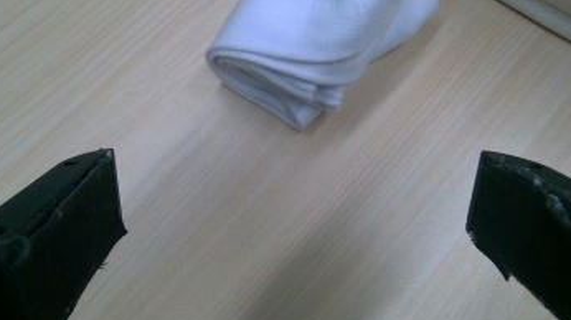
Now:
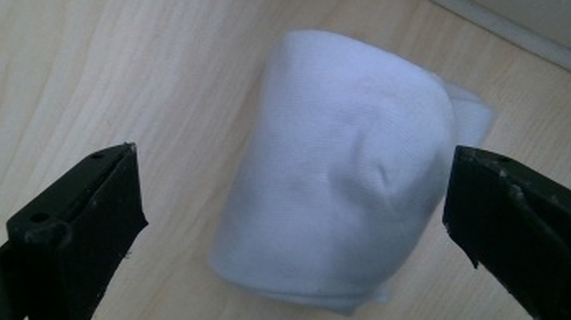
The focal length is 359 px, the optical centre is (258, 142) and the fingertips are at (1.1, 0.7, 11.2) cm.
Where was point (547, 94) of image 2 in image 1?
[480, 13]
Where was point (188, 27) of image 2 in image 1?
out of view
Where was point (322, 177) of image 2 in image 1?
out of view
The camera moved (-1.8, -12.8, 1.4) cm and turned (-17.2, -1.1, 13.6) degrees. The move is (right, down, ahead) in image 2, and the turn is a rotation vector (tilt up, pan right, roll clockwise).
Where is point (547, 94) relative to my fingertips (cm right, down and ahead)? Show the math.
Match in image 1: (480, 13)
Lens distortion: small
Corrected for the turn = (480, 13) rotated by (17.2, 1.1, -13.6) degrees = (478, -196)
Parallax in y = -196 - 94 = -290 px
Pixels from centre = -196 - 142 = -338 px
Depth = (focal length · move down - pixels from centre · move ahead) / parallax = (359 · (-12.8) - (-338) · 1.4) / (-290) = (-4595.2 - (-473.2)) / (-290) = -4122 / (-290) = 14.2 cm
Right of the camera ≈ 11.6 cm
Down from the camera ≈ -1.9 cm
From the fingertips = (right, down, depth) - fingertips = (11.6, -1.9, 14.2) - (1.1, 0.7, 11.2) = (10.5, -2.6, 3.0) cm
Is that point where the fingertips would close? no
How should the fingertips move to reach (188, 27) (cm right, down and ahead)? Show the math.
Match in image 1: out of view, so can't triangulate
Estimated depth ≈ 15.8 cm
Right of the camera = (x - centre x) · depth / focal length = (188 - 258) · 15.8 / 359 = -3.1 cm
Down from the camera = (y - centre y) · depth / focal length = (27 - 142) · 15.8 / 359 = -5.1 cm
From the fingertips = (right, down, depth) - fingertips = (-3.1, -5.1, 15.8) - (1.1, 0.7, 11.2) = (-4.2, -5.8, 4.6) cm
Is that point where the fingertips would close? no
